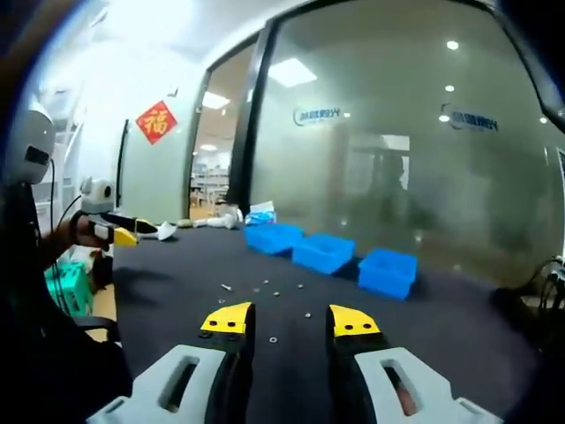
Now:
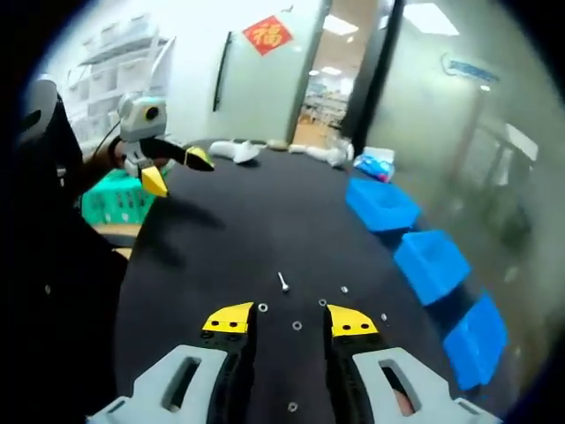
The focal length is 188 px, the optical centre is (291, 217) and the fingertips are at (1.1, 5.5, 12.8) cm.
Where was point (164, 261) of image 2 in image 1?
[143, 304]
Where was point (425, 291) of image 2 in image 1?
[326, 264]
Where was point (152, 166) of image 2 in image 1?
[119, 227]
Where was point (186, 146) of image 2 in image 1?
[133, 217]
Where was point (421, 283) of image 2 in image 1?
[320, 262]
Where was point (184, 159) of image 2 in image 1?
[135, 227]
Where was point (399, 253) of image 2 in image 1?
[296, 255]
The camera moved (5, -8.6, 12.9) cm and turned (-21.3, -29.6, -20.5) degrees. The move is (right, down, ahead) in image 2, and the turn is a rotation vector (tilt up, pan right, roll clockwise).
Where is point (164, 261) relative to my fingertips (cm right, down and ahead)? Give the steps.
Match in image 1: (143, 304)
Lens distortion: too large to triangulate
Depth ≈ 18.9 cm
Right of the camera ≈ -15.8 cm
Down from the camera ≈ 5.5 cm
Offset = (right, down, depth) - fingertips = (-15.8, 5.5, 18.9) - (1.1, 5.5, 12.8) = (-16.9, 0.0, 6.1) cm
Between the fingers? no
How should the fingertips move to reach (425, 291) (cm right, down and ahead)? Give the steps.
Match in image 1: (326, 264)
Lens distortion: too large to triangulate
Depth ≈ 21.6 cm
Right of the camera ≈ 20.4 cm
Down from the camera ≈ 11.2 cm
Offset = (right, down, depth) - fingertips = (20.4, 11.2, 21.6) - (1.1, 5.5, 12.8) = (19.3, 5.7, 8.8) cm
Between the fingers? no
